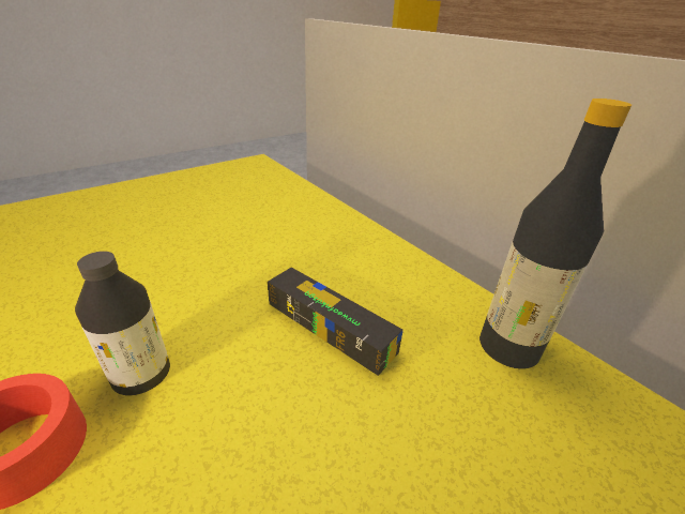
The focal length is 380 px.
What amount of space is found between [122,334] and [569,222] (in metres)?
0.440

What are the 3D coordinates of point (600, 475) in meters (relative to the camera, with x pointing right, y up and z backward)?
(0.246, -0.209, -0.359)

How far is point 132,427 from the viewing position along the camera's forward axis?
1.245 feet

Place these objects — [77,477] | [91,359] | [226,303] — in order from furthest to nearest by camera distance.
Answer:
[226,303] → [91,359] → [77,477]

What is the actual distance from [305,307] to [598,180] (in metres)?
0.342

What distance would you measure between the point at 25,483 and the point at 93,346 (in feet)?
0.386

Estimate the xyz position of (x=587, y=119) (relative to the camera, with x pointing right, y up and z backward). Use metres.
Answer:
(0.215, 0.121, -0.331)

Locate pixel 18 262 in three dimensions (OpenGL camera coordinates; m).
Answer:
(-0.513, -0.009, -0.596)

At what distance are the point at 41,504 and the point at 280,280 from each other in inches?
12.49

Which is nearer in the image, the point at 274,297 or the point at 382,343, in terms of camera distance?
the point at 382,343

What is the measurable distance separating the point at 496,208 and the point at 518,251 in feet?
1.064

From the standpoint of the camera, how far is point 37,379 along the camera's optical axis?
36.6cm

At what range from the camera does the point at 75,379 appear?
1.389ft

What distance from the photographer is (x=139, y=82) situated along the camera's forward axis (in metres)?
2.410

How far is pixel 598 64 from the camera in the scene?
1.661 feet

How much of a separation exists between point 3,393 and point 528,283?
530mm

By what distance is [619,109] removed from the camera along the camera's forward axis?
312 millimetres

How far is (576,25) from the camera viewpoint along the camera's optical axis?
7.381 ft

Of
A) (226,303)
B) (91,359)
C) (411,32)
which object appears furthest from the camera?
(411,32)

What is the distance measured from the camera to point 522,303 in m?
0.413

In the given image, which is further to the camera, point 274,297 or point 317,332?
point 274,297

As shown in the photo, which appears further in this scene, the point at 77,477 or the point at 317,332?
the point at 317,332

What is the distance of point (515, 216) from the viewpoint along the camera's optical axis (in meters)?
0.673
